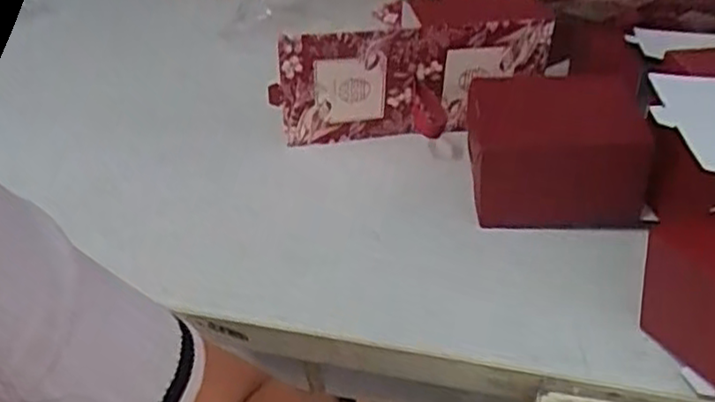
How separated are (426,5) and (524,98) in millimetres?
107

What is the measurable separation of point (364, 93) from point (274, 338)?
0.738ft

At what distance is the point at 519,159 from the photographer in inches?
19.01

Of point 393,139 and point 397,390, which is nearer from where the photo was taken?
point 397,390

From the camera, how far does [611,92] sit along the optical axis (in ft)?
1.53

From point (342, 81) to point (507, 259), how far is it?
0.632ft

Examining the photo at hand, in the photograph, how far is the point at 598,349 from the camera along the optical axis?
14.99 inches

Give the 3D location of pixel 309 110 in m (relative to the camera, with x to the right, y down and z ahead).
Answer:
(-0.039, -0.073, 0.550)

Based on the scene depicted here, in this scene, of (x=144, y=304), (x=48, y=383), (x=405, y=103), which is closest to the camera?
(x=48, y=383)

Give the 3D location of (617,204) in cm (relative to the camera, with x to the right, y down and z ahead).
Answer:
(17.4, 0.2, 45.8)

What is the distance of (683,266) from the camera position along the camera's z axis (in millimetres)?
389

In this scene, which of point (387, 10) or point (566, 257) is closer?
point (566, 257)

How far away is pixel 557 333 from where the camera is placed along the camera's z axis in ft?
1.33

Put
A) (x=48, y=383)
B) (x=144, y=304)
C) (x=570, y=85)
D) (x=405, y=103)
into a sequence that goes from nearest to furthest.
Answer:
(x=48, y=383) < (x=144, y=304) < (x=570, y=85) < (x=405, y=103)

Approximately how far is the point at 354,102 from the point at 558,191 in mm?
174

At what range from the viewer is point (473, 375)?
378 millimetres

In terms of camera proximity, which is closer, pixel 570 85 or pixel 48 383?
pixel 48 383

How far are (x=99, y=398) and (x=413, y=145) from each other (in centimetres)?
35.7

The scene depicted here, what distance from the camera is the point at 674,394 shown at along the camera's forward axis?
35.1 cm

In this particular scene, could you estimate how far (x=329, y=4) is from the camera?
2.512 ft

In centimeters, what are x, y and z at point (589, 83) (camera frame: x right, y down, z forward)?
(16.5, -8.4, 48.6)

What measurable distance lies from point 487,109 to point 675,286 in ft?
0.62

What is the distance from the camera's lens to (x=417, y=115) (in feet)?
1.84
